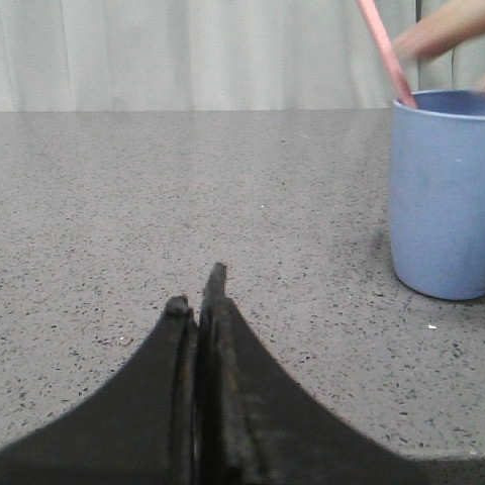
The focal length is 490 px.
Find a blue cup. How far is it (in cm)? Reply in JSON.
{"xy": [460, 147], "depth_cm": 23.8}
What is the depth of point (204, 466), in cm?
8.6
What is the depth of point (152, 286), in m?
0.298
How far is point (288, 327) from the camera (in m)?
0.260
